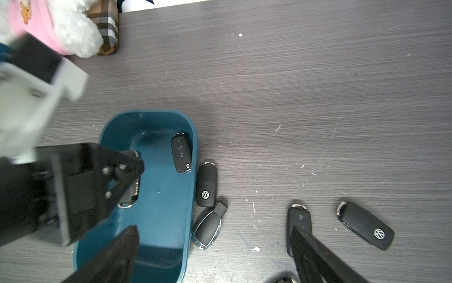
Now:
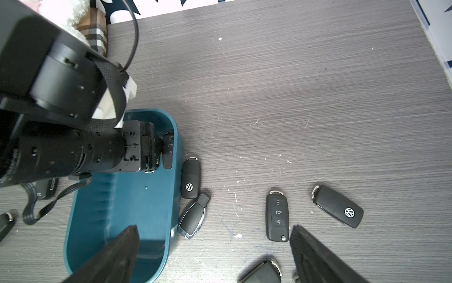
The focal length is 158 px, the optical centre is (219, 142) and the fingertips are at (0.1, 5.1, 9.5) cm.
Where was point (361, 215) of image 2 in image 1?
[391, 237]
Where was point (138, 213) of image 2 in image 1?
[150, 219]
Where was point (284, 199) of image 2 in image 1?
[307, 214]
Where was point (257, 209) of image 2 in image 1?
[277, 222]
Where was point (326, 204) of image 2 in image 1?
[353, 222]
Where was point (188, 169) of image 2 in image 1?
[204, 175]
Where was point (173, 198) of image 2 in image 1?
[192, 204]
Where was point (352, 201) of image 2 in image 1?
[381, 221]
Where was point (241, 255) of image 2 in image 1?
[258, 270]
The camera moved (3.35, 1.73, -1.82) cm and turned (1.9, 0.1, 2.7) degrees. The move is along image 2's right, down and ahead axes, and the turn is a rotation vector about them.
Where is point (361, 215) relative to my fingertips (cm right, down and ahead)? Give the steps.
In image 1: (391, 237)
Lens distortion: small
With the camera's turn undone = (391, 237) rotated by (-1.9, -0.1, -2.7) degrees = (398, 236)
Disparity in x = 398 - 361 = 37 px
Pixels from centre = 398 - 219 = 179 px
Depth = (focal length * move right - pixels from centre * move ahead) / disparity = (158 * 3.35 - 179 * (-1.82)) / 37 = (529.3 - (-325.78)) / 37 = 855.08 / 37 = 23.1 cm
Right of the camera ≈ 20.7 cm
Down from the camera ≈ 10.0 cm
Offset = (right, down, depth) - fingertips = (20.7, 10.0, 23.1) - (0.1, 5.1, 9.5) = (20.6, 4.9, 13.6) cm
Would the fingertips close on that exact spot? no
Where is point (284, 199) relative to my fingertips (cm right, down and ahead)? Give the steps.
In image 1: (307, 214)
Lens distortion: small
With the camera's turn undone = (307, 214) rotated by (-1.9, -0.1, -2.7) degrees = (311, 216)
Disparity in x = 311 - 284 = 27 px
Pixels from centre = 311 - 219 = 92 px
Depth = (focal length * move right - pixels from centre * move ahead) / disparity = (158 * 3.35 - 92 * (-1.82)) / 27 = (529.3 - (-167.44)) / 27 = 696.74 / 27 = 25.8 cm
Right of the camera ≈ 10.5 cm
Down from the camera ≈ 8.6 cm
Offset = (right, down, depth) - fingertips = (10.5, 8.6, 25.8) - (0.1, 5.1, 9.5) = (10.4, 3.5, 16.3) cm
Would the fingertips close on that exact spot? no
